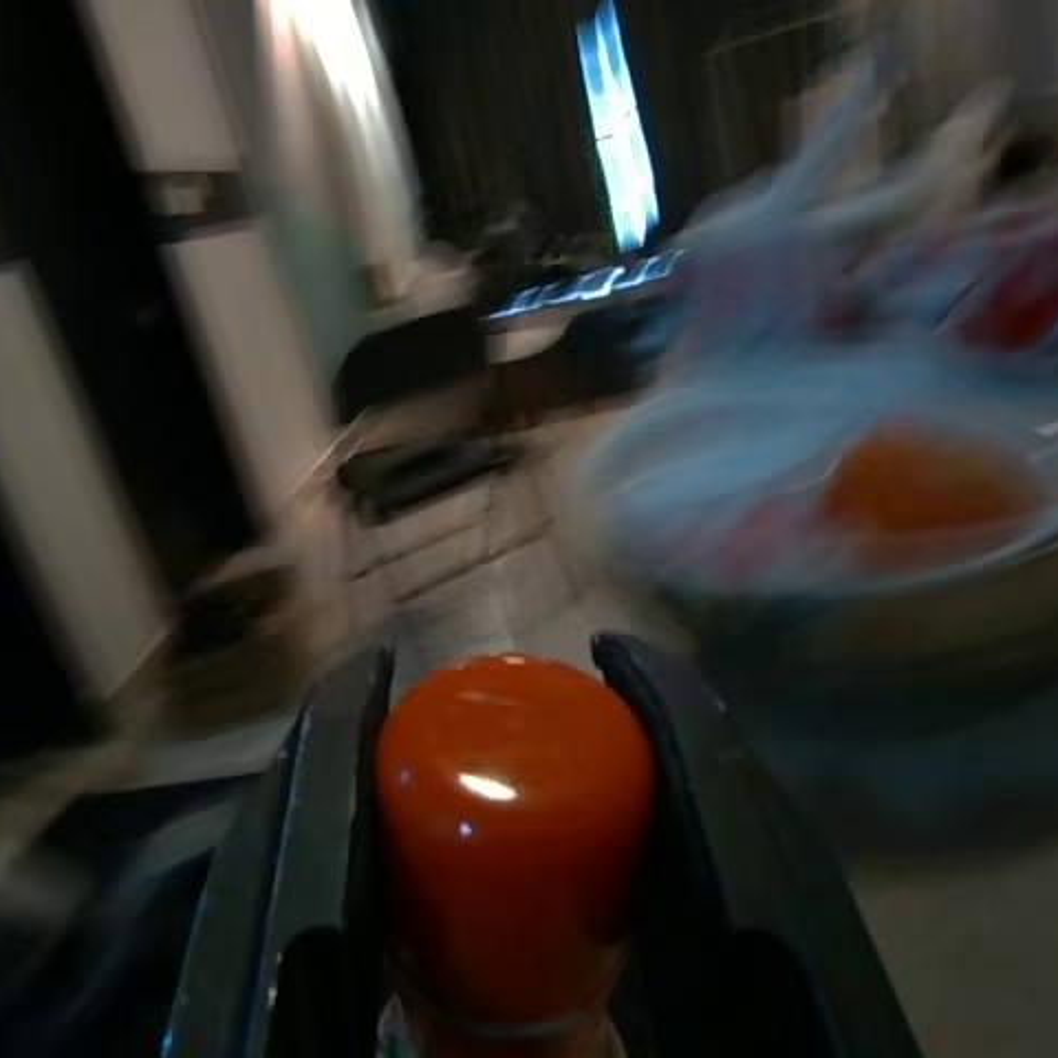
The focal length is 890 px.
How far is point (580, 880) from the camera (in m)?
0.072
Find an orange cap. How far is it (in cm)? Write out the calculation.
Location: (512, 834)
Edge pixels: (384, 856), (640, 856)
Apparent span = 640 − 384 = 256 px
Real span ≈ 2.2 cm
Depth = focal length × real span / apparent span = 890 × 2.2 / 256 = 7.6 cm
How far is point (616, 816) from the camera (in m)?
0.073
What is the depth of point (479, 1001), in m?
0.078
